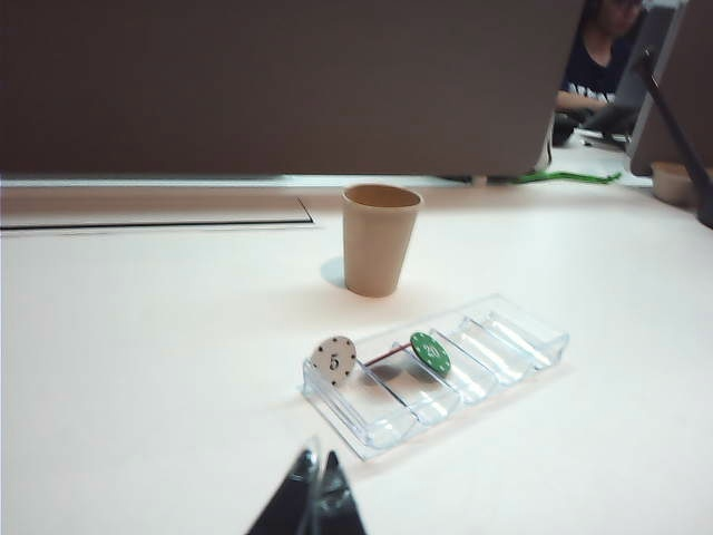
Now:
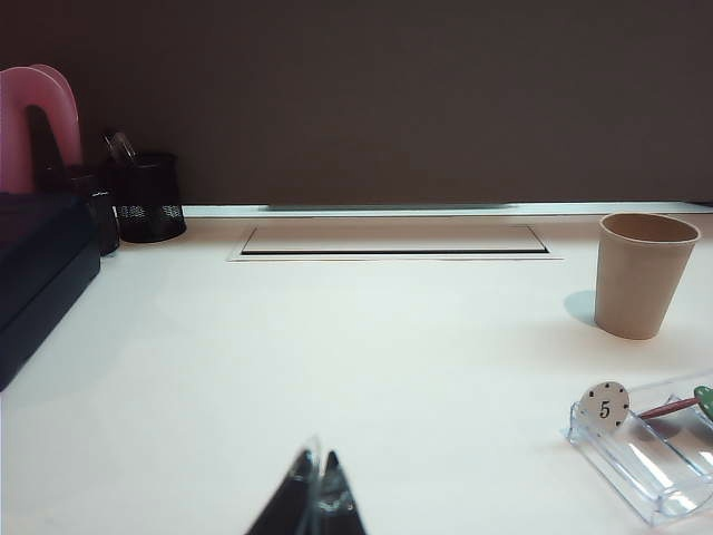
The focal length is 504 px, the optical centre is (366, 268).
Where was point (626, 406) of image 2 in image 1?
[353, 356]
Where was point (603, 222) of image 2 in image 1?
[344, 191]
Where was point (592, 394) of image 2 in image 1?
[321, 349]
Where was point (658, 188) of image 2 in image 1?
[411, 164]
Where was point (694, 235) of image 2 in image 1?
[416, 201]
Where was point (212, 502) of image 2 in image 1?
out of view
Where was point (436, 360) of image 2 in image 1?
[182, 334]
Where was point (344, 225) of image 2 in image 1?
[97, 196]
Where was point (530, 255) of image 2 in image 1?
[296, 225]
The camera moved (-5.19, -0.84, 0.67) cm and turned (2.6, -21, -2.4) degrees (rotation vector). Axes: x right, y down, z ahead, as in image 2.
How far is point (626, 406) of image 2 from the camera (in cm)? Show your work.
In image 1: (353, 356)
Lens distortion: small
Corrected for the turn = (353, 356) rotated by (-2.6, 21, 2.4) degrees = (541, 389)
Disparity in x = 541 - 626 = -85 px
Pixels from centre = 541 - 366 = 175 px
Depth = (focal length · move right - pixels from centre · move ahead) / disparity = (504 · (-5.19) - 175 · 0.67) / (-85) = (-2615.76 - 117.25) / (-85) = -2733.01 / (-85) = 32.2 cm
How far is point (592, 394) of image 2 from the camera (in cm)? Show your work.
In image 1: (321, 349)
Lens distortion: small
Corrected for the turn = (321, 349) rotated by (-2.6, 21, 2.4) degrees = (506, 378)
Disparity in x = 506 - 592 = -86 px
Pixels from centre = 506 - 366 = 140 px
Depth = (focal length · move right - pixels from centre · move ahead) / disparity = (504 · (-5.19) - 140 · 0.67) / (-86) = (-2615.76 - 93.8) / (-86) = -2709.56 / (-86) = 31.5 cm
